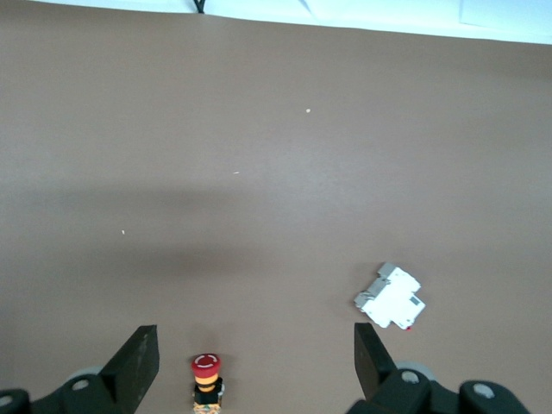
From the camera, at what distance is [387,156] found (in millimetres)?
464

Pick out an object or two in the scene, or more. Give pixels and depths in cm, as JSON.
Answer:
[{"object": "red-and-yellow emergency button", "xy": [206, 375], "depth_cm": 42.4}, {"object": "white breaker", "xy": [392, 297], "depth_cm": 44.1}]

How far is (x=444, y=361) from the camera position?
0.49 meters

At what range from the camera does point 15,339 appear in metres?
0.43

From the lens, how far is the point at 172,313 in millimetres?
449

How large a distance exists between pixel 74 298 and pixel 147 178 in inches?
7.34

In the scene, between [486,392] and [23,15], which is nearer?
[486,392]

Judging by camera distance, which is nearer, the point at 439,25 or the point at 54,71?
the point at 54,71

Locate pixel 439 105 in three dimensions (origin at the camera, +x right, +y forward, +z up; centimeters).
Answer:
(22.8, 46.7, 14.5)

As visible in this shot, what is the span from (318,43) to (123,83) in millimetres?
261

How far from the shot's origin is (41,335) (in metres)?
0.43

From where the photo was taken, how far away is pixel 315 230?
461 mm

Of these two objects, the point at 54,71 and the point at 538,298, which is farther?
the point at 538,298

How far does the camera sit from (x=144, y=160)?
17.09 inches

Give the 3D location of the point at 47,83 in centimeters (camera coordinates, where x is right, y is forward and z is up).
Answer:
(-29.0, 41.7, 15.8)

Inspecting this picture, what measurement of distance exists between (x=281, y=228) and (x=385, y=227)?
148mm

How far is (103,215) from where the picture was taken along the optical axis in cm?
43.3

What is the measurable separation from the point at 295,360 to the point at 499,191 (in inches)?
15.05
